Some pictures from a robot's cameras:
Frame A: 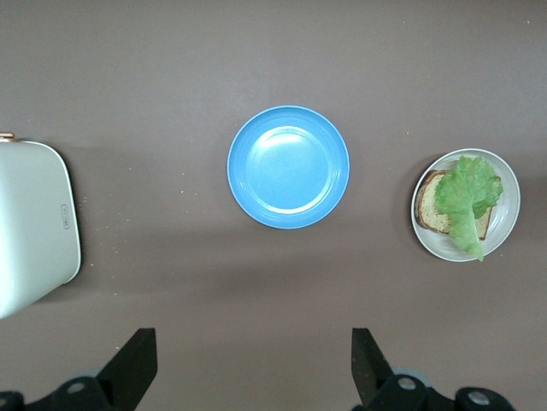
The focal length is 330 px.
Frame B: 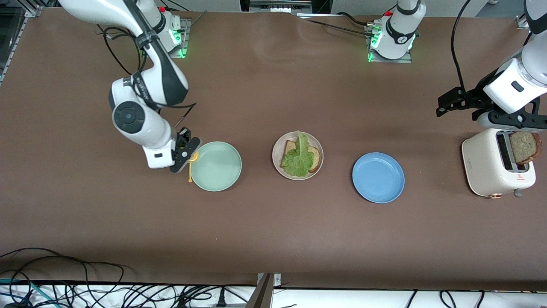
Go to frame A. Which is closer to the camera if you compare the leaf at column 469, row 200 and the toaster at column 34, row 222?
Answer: toaster
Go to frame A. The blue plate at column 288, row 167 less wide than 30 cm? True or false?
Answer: True.
